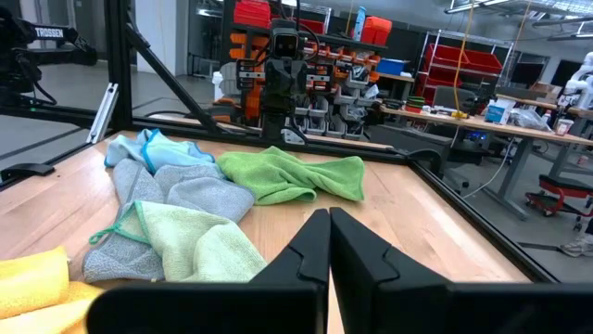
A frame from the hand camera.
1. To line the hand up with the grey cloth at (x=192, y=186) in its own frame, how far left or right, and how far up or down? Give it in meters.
left by 0.163 m, down by 0.121 m
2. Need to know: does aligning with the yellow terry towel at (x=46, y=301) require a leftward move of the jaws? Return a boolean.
true
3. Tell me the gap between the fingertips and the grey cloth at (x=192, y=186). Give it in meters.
~0.363 m
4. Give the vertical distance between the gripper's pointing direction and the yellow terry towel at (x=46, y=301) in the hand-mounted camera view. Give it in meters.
down by 0.128 m
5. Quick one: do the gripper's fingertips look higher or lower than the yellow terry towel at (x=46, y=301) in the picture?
higher
